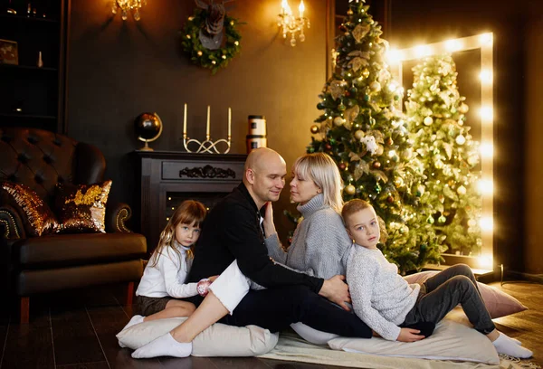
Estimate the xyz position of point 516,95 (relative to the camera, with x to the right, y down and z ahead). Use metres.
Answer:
(2.31, -0.84, 5.24)

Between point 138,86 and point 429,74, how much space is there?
2898mm

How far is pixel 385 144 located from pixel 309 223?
7.03ft

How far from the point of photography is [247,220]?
266 centimetres

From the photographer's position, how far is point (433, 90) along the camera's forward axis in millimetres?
5516

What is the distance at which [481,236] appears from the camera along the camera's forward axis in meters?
5.21

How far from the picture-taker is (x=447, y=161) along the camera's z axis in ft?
18.3

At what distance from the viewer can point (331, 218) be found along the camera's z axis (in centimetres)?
274

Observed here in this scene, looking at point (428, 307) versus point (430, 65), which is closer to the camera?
point (428, 307)

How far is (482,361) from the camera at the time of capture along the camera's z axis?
2.52 meters

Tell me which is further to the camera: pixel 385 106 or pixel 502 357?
pixel 385 106

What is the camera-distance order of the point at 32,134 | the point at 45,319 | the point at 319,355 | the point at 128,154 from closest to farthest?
the point at 319,355 → the point at 45,319 → the point at 32,134 → the point at 128,154

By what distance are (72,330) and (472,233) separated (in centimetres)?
377

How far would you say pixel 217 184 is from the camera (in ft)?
17.4

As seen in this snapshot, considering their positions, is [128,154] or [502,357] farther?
[128,154]

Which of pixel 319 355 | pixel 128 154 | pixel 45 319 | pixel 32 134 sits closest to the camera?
pixel 319 355

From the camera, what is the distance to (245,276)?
262 centimetres

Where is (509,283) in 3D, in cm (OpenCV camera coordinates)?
(213, 88, 496)

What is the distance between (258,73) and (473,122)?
89.0 inches

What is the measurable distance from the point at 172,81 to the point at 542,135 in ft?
11.6

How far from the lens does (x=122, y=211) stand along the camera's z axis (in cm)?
416

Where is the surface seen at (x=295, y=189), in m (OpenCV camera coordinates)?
(0.13, 0.03, 2.90)

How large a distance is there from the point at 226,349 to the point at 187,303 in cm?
39
